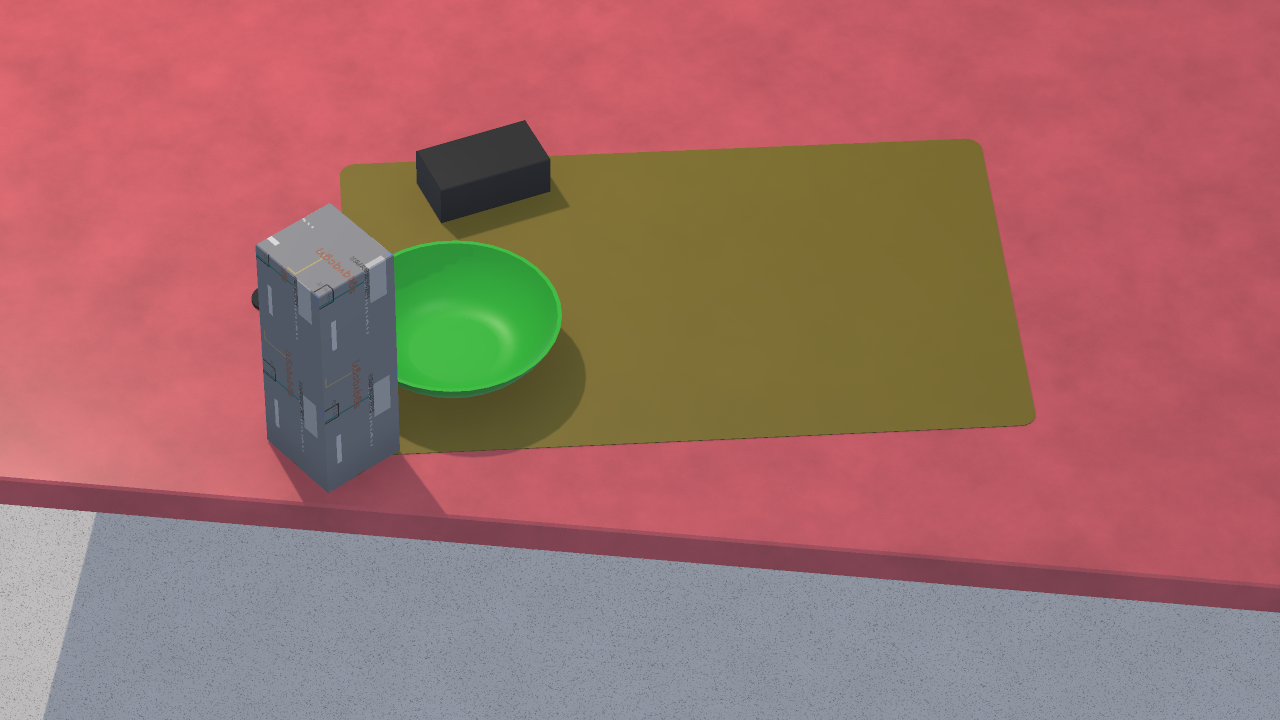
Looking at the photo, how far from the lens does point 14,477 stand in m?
3.175

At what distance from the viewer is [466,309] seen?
3.299 m

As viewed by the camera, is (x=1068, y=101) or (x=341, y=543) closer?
(x=1068, y=101)

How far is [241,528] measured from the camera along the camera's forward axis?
13.323 feet

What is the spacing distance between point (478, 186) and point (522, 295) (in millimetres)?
118

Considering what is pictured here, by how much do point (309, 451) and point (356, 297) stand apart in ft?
0.501

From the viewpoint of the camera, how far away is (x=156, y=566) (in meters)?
4.025

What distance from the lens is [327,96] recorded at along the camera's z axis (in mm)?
3475

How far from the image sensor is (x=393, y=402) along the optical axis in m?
3.160

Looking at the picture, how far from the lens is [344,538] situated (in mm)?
4054

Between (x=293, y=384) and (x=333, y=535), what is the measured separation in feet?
3.092

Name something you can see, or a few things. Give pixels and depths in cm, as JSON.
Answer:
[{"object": "box", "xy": [329, 346], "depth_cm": 306.9}]

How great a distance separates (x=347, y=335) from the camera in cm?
307.6

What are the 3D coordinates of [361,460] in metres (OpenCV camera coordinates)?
(-0.201, 0.072, 3.173)

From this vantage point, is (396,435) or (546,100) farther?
(546,100)

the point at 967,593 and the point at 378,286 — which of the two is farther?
the point at 967,593

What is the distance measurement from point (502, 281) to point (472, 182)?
100 mm

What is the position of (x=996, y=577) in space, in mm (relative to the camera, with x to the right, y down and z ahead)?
(255, 155, 3143)
